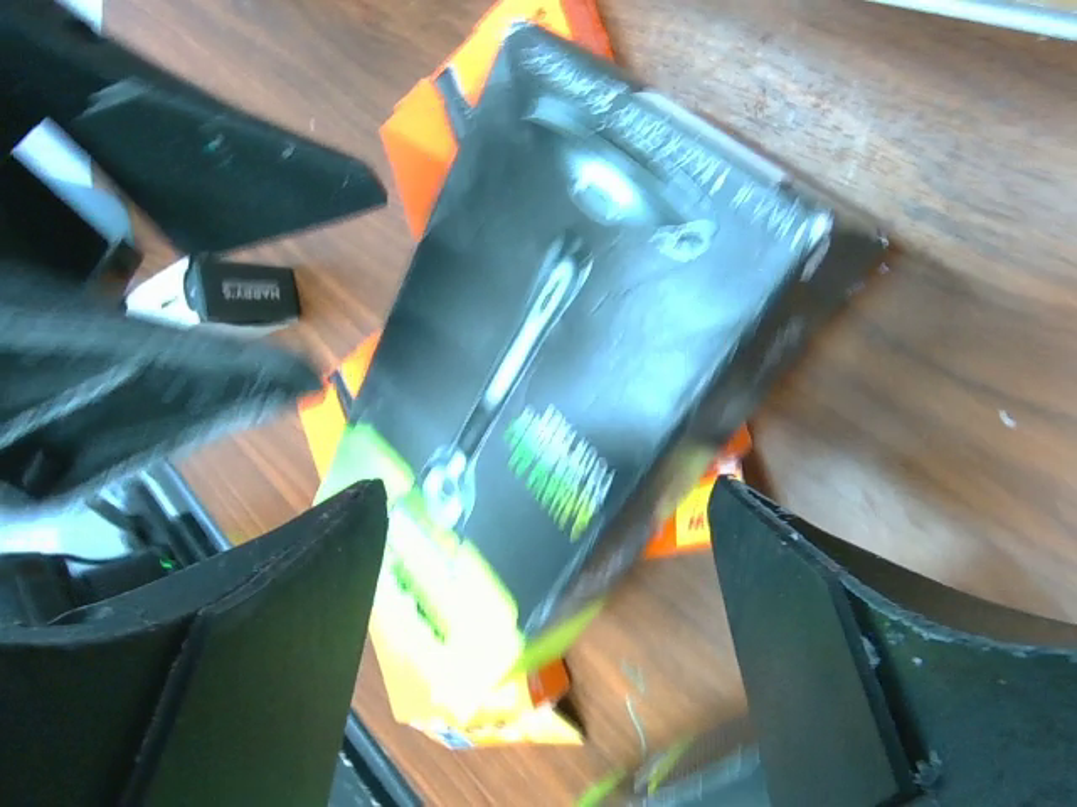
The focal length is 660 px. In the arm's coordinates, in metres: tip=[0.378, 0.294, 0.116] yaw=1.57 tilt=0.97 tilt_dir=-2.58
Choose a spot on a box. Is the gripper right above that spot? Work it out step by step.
Box: at (623, 273)
Going straight down, the gripper lands at: (597, 479)
Offset right in the picture ≈ 0.008 m
Offset up in the picture ≈ 0.049 m
Picture right, in the arm's axes = (cos(yaw), sin(yaw)) = (cos(1.57), sin(1.57)) = (0.001, 1.000)
Picture up, in the arm's axes = (-sin(yaw), cos(yaw)) = (-1.000, 0.001)
Move = offset right * picture right + offset up * picture up = 0.008 * (0.001, 1.000) + 0.049 * (-1.000, 0.001) = (-0.049, 0.008) m
New position = tip + move = (0.378, 0.294) + (-0.049, 0.008) = (0.329, 0.302) m
Distance to move = sqrt((-0.049)^2 + 0.008^2) = 0.050 m
Lined up (within 0.02 m)? 0.050 >= 0.02, so no
